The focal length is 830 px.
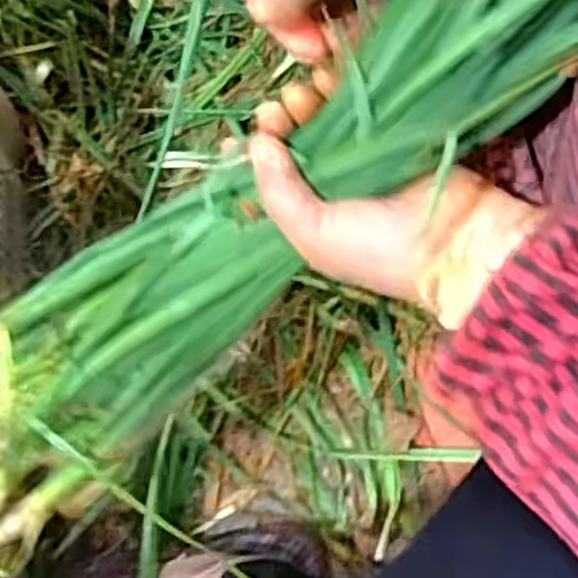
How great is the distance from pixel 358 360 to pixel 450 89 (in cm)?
45.4

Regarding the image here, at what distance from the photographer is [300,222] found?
0.366 metres

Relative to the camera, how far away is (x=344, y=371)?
777mm

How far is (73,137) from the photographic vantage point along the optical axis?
0.812m

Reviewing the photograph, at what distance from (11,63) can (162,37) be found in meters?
0.146

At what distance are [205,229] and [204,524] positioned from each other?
0.436 m

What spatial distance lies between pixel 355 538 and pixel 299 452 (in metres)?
0.085

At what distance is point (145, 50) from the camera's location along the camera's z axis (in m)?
0.800

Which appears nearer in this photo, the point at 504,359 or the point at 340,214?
the point at 504,359

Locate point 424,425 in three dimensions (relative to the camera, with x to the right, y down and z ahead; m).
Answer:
(0.118, 0.116, 0.747)

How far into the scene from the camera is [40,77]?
0.794 metres

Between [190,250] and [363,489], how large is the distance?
1.357ft

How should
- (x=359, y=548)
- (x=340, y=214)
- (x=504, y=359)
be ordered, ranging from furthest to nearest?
(x=359, y=548)
(x=340, y=214)
(x=504, y=359)

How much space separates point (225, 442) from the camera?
784mm

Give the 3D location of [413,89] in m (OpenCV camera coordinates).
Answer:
(0.053, -0.085, 0.348)

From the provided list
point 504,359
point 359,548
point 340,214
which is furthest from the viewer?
point 359,548

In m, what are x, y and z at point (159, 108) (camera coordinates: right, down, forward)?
(-0.127, -0.177, 0.802)

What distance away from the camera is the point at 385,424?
75.3cm

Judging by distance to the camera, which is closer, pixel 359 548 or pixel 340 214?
pixel 340 214

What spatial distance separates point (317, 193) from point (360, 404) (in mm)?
417

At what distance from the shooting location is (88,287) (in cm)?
44.3

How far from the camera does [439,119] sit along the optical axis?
1.151ft
